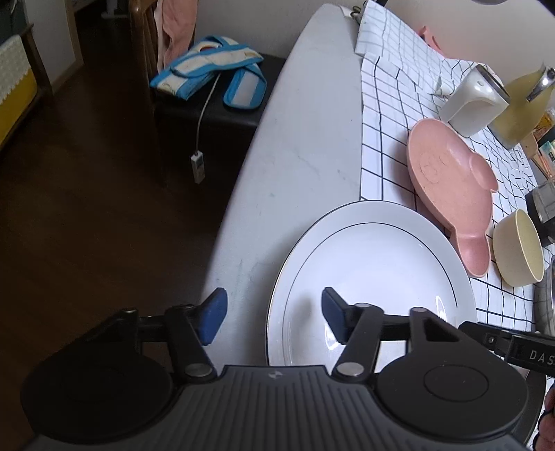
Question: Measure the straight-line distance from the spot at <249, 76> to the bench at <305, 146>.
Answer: about 62.2 centimeters

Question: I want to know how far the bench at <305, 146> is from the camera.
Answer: about 25.1 centimeters

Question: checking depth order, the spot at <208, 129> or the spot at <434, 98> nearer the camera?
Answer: the spot at <434, 98>

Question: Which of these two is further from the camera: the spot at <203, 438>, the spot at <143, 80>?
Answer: the spot at <143, 80>

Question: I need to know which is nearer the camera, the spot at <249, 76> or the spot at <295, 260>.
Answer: the spot at <295, 260>

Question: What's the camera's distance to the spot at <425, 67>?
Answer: about 43.7 centimeters

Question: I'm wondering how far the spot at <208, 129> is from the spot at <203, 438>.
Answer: about 74.4 centimeters

